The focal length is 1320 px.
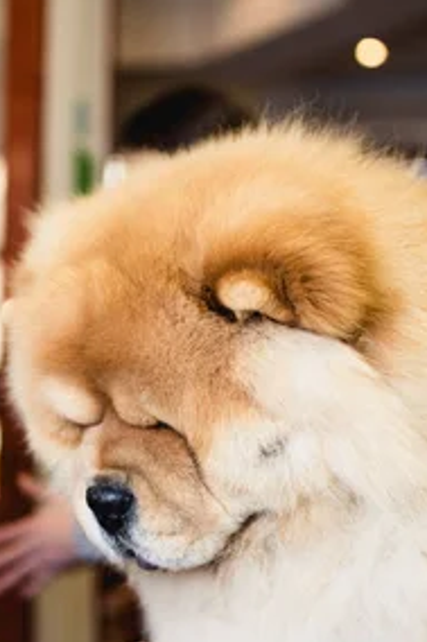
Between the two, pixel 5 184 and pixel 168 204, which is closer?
pixel 168 204

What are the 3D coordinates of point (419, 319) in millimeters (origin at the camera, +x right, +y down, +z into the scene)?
(140, 0, 906)

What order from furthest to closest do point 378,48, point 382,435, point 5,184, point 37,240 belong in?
1. point 378,48
2. point 5,184
3. point 37,240
4. point 382,435

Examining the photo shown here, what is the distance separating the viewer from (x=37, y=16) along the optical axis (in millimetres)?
2336

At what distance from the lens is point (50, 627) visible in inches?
96.1

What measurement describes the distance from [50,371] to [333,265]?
25 cm

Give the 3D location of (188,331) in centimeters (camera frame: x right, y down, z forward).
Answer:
(-2, 1, 92)

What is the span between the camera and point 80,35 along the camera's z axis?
263 cm

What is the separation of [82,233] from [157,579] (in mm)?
278

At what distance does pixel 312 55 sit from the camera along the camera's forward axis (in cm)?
597

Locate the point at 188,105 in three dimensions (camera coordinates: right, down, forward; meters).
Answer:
(-0.03, -0.28, 1.74)

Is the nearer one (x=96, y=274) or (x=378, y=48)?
(x=96, y=274)

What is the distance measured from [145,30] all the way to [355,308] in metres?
5.23

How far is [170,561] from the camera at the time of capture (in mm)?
941

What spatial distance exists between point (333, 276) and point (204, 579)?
0.88ft

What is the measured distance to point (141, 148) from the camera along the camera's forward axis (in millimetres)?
1733

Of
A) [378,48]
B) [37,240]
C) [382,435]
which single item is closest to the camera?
[382,435]

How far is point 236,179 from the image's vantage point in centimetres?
97

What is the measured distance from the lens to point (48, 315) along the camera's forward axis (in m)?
0.99

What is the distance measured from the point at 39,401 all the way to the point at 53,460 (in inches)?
2.4

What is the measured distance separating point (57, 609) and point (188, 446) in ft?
5.39

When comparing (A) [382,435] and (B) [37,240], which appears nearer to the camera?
(A) [382,435]

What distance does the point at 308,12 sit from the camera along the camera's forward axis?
5.33m
